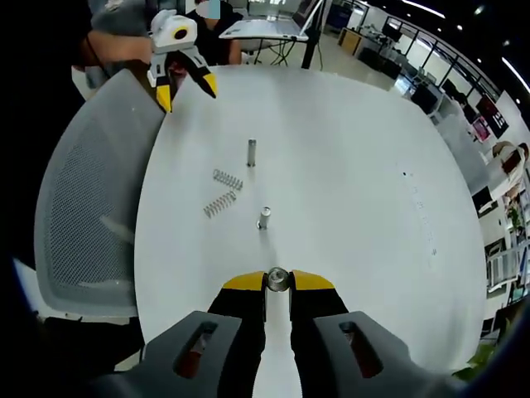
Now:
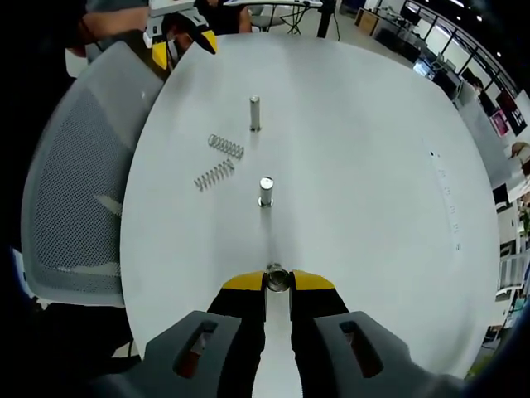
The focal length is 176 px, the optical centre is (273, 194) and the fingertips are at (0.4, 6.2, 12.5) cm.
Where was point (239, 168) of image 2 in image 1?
[240, 198]
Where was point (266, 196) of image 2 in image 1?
[264, 221]
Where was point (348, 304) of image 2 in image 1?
[347, 305]
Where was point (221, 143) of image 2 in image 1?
[223, 177]
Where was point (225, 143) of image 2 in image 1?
[227, 176]
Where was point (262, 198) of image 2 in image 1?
[261, 222]
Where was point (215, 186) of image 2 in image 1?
[221, 213]
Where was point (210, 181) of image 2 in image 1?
[217, 208]
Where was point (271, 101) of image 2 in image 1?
[265, 137]
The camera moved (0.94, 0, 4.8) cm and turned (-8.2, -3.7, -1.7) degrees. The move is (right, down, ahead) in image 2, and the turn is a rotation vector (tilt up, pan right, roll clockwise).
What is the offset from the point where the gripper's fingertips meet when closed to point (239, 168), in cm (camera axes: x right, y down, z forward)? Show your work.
Match in image 1: (240, 198)
Lens distortion: small
Without the rotation = (240, 198) rotated by (8.2, 3.7, 1.7) degrees = (252, 172)
Shift in x = 252 - 239 = 13 px
Pixels from centre = 252 - 273 = -21 px
Depth = (focal length · move right - pixels from centre · move ahead) / shift = (176 · 0.94 - (-21) · 4.8) / 13 = (165.44 - (-100.8)) / 13 = 266.24 / 13 = 20.5 cm
Right of the camera = (x - centre x) · depth / focal length = (239 - 273) · 20.5 / 176 = -4.0 cm
Down from the camera = (y - centre y) · depth / focal length = (168 - 194) · 20.5 / 176 = -3.0 cm
Offset = (right, down, depth) - fingertips = (-4.0, -3.0, 20.5) - (0.4, 6.2, 12.5) = (-4.4, -9.2, 8.0) cm
Between the fingers? no
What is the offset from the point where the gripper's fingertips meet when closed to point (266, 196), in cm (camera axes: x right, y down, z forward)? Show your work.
Match in image 1: (264, 221)
Lens distortion: small
Without the rotation = (264, 221) rotated by (8.2, 3.7, 1.7) degrees = (275, 195)
Shift in x = 275 - 266 = 9 px, too small to triangulate
Depth ≈ 17.1 cm
Right of the camera = (x - centre x) · depth / focal length = (266 - 273) · 17.1 / 176 = -0.7 cm
Down from the camera = (y - centre y) · depth / focal length = (196 - 194) · 17.1 / 176 = 0.2 cm
Offset = (right, down, depth) - fingertips = (-0.7, 0.2, 17.1) - (0.4, 6.2, 12.5) = (-1.1, -6.0, 4.6) cm
Between the fingers? no
